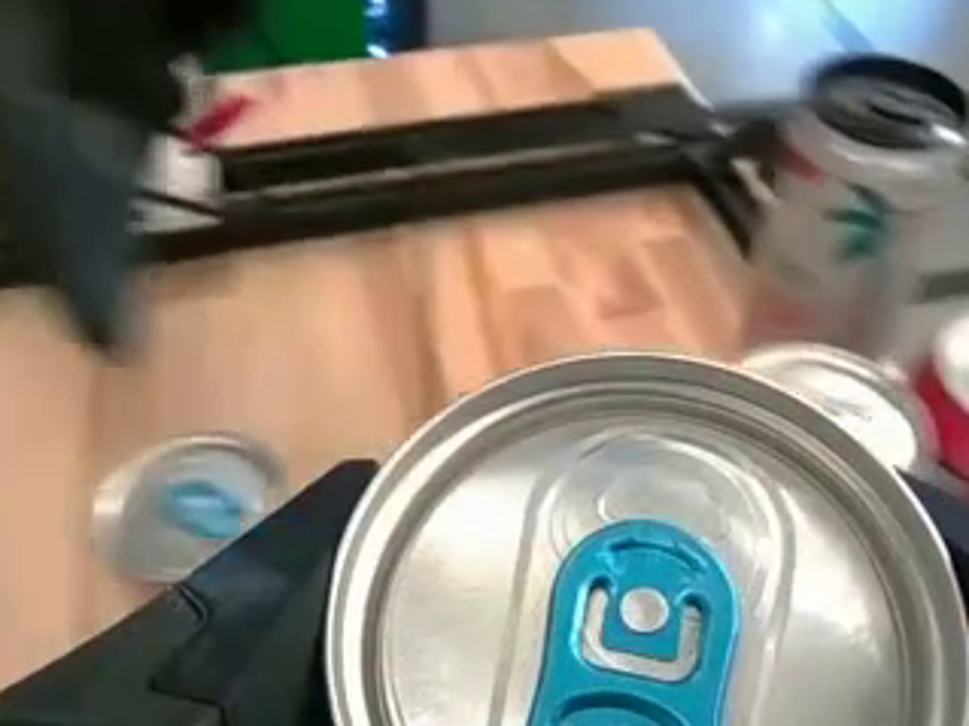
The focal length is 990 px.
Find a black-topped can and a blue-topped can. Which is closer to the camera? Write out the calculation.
Black-topped can: pixel (870, 162), depth ≈ 29.8 cm
Blue-topped can: pixel (654, 672), depth ≈ 7.7 cm
Compare the depths: 7.7 < 29.8
Answer: blue-topped can
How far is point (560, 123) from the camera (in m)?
0.624
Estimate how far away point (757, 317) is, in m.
0.362
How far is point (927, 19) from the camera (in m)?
2.570
